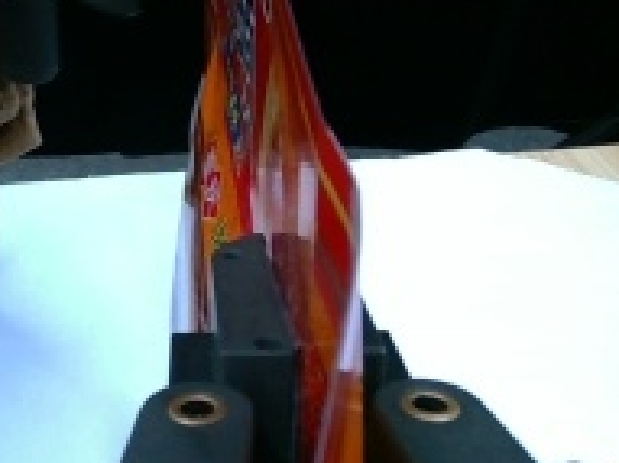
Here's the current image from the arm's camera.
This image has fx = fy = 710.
* **nearest pick (the spot at (27, 422), the spot at (516, 441)):** The spot at (516, 441).
* **Euclidean the spot at (542, 448)–the spot at (27, 422):** 0.281 m.
* **the spot at (34, 24) z distance from camera:** 0.245 m.
* **farthest of the spot at (76, 377) and the spot at (79, 267):** The spot at (79, 267).
* **the spot at (542, 448) z-depth:** 0.403 m.
* **the spot at (461, 273) depth:** 0.499 m.
